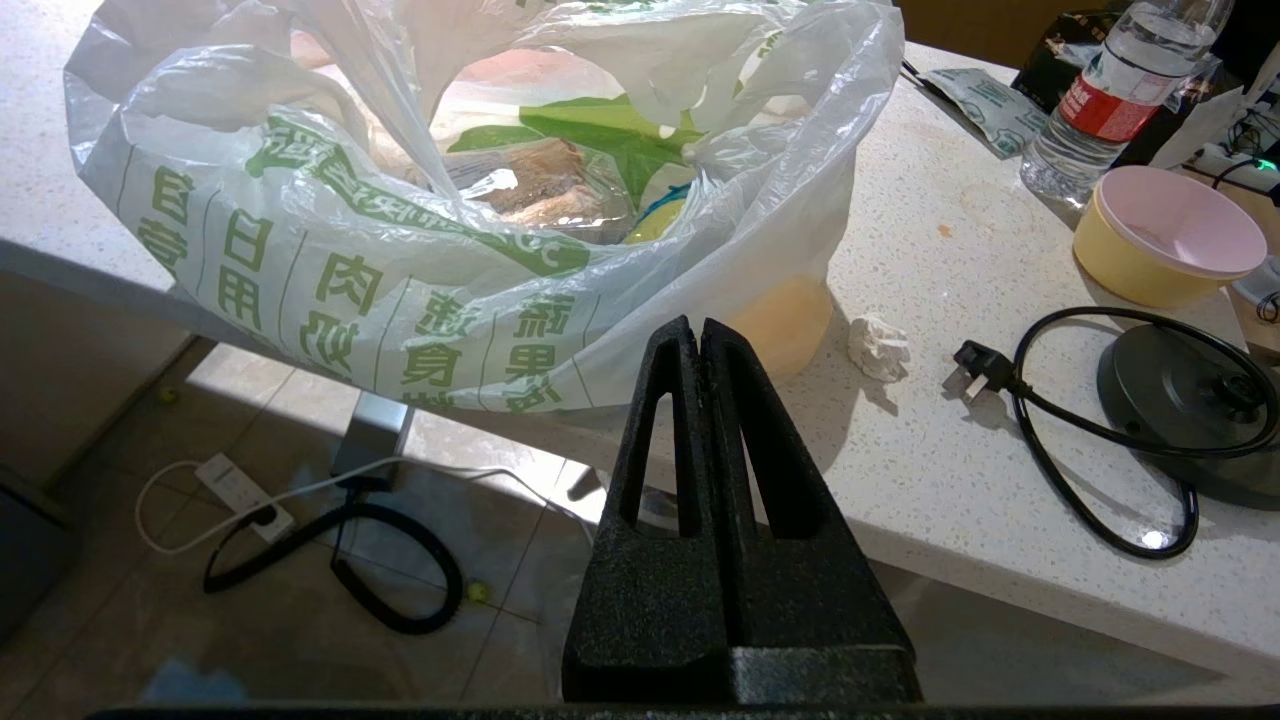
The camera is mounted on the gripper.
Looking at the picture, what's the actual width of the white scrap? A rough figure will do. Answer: Approx. 4 centimeters.
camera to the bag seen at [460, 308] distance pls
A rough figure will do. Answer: Approx. 32 centimeters.
